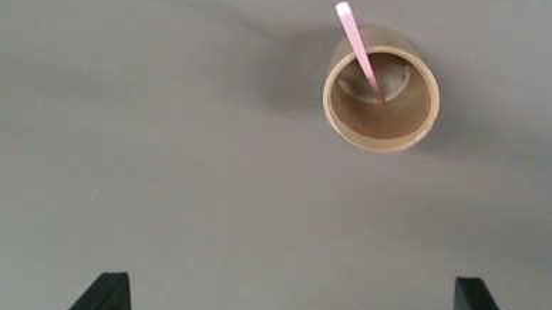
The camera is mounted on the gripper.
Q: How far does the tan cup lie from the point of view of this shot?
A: around 0.445 metres
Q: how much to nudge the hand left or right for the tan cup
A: 0.060 metres to the right
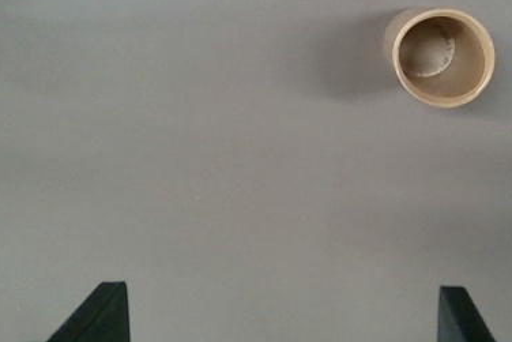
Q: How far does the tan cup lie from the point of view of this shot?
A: around 0.541 metres
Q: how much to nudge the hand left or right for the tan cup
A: 0.133 metres to the right
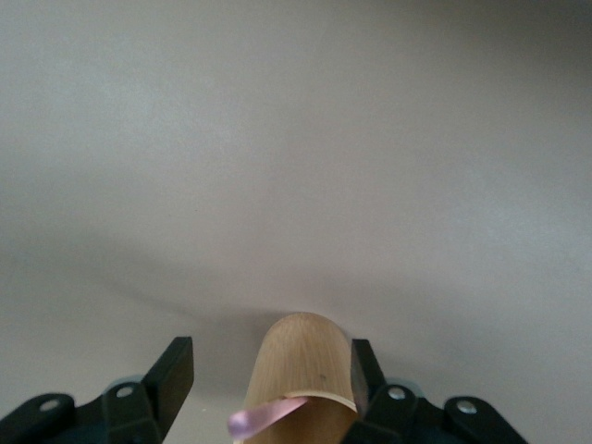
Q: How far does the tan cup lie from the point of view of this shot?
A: around 0.236 metres
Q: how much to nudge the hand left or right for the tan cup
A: 0.016 metres to the right
